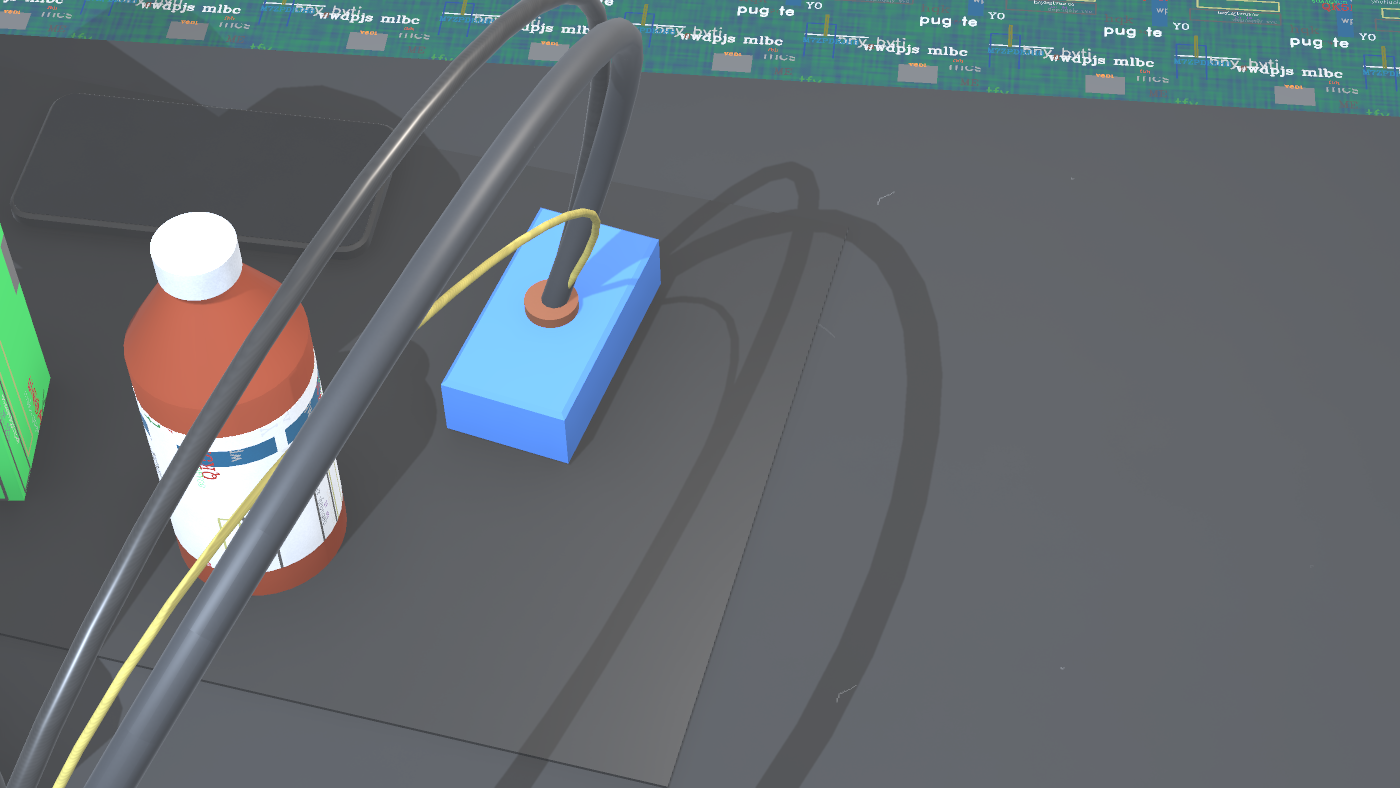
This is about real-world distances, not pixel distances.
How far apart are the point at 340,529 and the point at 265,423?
96 millimetres

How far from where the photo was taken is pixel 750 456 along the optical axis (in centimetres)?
107.7

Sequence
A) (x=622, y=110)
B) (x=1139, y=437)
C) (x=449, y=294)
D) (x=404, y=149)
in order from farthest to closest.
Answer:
(x=1139, y=437), (x=622, y=110), (x=449, y=294), (x=404, y=149)

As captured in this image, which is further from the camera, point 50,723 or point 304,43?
point 304,43

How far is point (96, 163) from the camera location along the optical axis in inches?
46.26

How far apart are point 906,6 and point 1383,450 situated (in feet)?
5.050

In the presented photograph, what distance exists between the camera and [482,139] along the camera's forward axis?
3.917ft

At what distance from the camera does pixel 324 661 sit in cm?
101.9

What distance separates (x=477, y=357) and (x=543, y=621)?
114 millimetres

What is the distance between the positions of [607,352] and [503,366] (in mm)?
44

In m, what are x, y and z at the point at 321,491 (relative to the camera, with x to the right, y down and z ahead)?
(-0.144, 0.037, 1.017)

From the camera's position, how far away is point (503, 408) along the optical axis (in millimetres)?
1062

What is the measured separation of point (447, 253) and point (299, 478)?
76 millimetres

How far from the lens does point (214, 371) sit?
944 millimetres

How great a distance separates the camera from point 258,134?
118.4cm

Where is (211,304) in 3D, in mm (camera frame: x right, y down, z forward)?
(-171, -31, 937)

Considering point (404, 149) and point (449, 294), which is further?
point (449, 294)

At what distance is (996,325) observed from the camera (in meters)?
1.121

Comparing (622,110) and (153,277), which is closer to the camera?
(622,110)

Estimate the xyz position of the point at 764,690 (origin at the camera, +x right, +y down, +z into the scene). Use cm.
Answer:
(2.4, 11.2, 100.9)

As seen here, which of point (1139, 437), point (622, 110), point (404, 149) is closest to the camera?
point (404, 149)

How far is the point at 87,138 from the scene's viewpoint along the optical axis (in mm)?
1185

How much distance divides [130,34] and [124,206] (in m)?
1.452
